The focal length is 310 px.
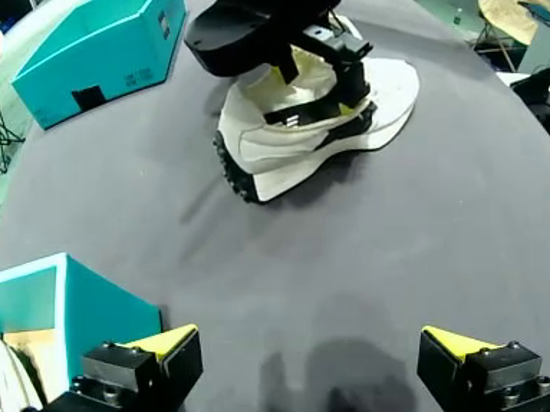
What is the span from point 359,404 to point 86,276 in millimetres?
239

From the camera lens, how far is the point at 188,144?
1.292ft

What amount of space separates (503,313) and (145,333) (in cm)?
34.6

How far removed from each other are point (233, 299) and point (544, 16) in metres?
1.479

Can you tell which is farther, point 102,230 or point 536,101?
point 536,101

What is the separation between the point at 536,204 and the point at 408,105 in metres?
0.218

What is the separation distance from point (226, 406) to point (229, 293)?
0.358 feet

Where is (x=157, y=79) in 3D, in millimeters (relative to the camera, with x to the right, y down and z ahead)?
(-214, -221, 477)

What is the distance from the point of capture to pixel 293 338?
0.254m

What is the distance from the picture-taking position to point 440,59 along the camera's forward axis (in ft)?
1.504

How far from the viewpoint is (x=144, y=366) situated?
0.067 meters

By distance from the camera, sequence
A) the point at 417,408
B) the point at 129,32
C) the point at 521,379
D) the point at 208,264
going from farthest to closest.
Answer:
the point at 129,32, the point at 208,264, the point at 417,408, the point at 521,379

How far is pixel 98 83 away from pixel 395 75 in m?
0.485

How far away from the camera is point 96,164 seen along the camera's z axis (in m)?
0.404

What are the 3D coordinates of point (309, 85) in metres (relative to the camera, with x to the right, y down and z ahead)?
(0.034, -0.133, 0.316)

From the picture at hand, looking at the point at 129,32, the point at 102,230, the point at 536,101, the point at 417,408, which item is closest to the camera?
the point at 417,408

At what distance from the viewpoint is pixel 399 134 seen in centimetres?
36.4

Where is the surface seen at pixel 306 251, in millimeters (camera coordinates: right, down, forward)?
(31, 45, 295)

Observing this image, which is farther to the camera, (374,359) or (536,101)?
(536,101)

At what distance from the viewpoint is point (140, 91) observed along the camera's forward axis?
487mm

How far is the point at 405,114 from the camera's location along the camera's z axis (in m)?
0.354

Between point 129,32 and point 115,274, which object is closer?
point 115,274

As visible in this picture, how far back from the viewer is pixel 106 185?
1.237 ft
